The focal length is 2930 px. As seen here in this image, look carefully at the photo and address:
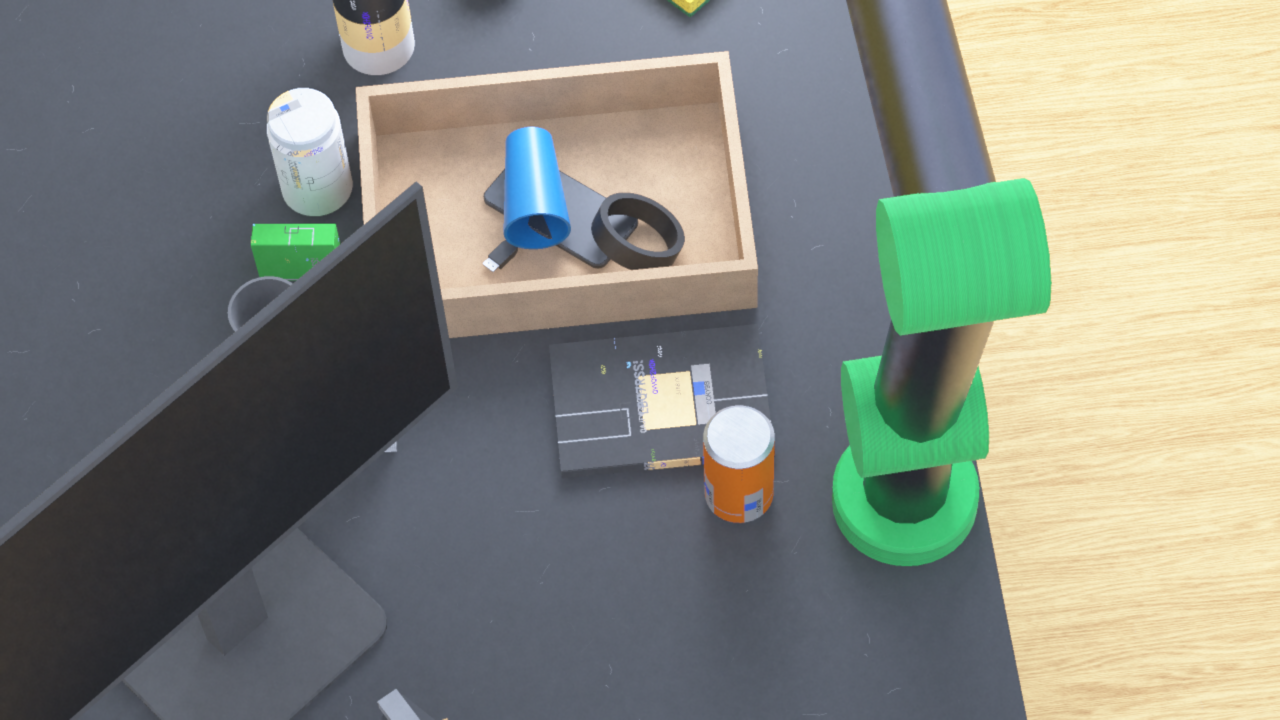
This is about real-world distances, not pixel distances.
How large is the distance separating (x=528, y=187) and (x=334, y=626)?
48.6cm

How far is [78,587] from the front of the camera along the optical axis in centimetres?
241.9

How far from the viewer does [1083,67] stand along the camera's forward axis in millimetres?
3840

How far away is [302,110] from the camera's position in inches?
113.74

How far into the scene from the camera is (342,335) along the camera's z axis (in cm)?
248.4

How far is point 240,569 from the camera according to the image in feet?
8.61

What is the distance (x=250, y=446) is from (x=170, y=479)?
93mm

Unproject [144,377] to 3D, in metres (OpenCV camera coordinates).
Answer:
(-0.491, 0.017, 2.901)

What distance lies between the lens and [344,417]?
2586 mm

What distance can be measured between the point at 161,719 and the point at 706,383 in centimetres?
61.4

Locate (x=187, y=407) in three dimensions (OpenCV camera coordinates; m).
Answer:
(-0.365, 0.038, 2.363)

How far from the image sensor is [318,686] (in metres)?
2.72

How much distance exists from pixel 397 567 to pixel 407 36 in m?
0.59

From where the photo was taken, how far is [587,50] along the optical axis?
3.08 meters

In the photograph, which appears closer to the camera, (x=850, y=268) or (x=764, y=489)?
(x=764, y=489)

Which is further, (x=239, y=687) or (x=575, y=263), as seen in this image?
(x=575, y=263)

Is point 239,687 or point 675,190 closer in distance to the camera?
point 239,687
